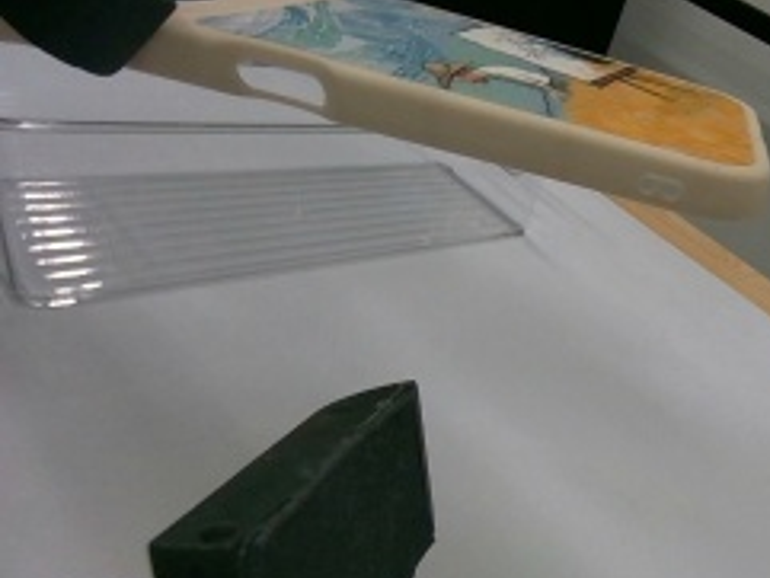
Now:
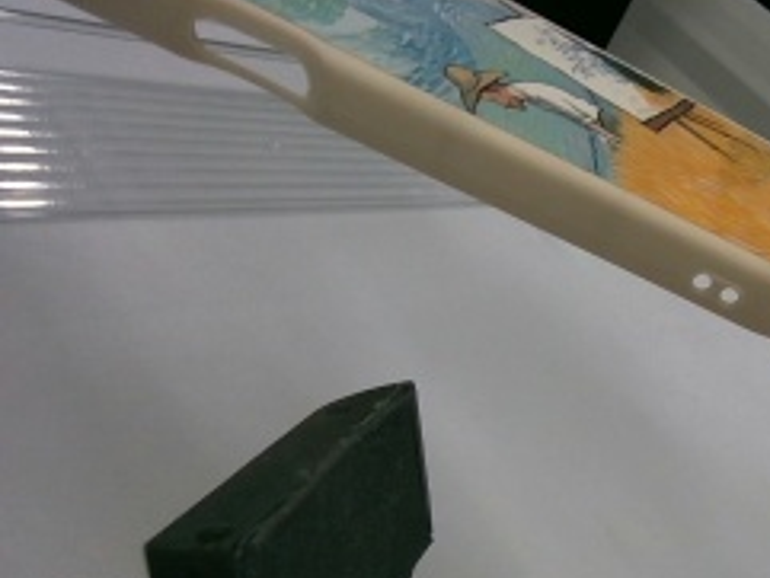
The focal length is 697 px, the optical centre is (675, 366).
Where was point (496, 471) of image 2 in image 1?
[524, 464]
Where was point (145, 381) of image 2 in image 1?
[209, 417]
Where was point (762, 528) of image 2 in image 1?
out of view
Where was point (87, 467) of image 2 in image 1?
[171, 490]
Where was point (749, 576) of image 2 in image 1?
out of view
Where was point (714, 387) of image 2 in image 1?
[721, 375]
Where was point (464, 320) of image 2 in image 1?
[481, 340]
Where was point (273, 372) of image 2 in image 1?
[316, 399]
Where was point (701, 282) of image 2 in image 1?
moved
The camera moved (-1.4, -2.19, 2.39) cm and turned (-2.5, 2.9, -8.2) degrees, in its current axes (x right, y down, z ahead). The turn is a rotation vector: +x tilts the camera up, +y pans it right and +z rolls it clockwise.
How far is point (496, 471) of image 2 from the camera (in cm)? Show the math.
Match in image 1: (524, 464)
Lens distortion: small
Without the rotation = (524, 464) rotated by (2.5, -2.9, 8.2) degrees = (477, 409)
Shift in y = 409 - 471 = -62 px
Pixels from centre = 409 - 366 = 43 px
Depth = (focal length * move down - pixels from centre * move ahead) / shift = (697 * (-2.19) - 43 * 2.39) / (-62) = (-1526.43 - 102.77) / (-62) = -1629.2 / (-62) = 26.3 cm
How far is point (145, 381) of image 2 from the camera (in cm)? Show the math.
Match in image 1: (209, 417)
Lens distortion: small
Without the rotation = (209, 417) rotated by (2.5, -2.9, 8.2) degrees = (156, 316)
Shift in y = 316 - 381 = -65 px
Pixels from centre = 316 - 366 = -50 px
Depth = (focal length * move down - pixels from centre * move ahead) / shift = (697 * (-2.19) - (-50) * 2.39) / (-65) = (-1526.43 - (-119.5)) / (-65) = -1406.93 / (-65) = 21.6 cm
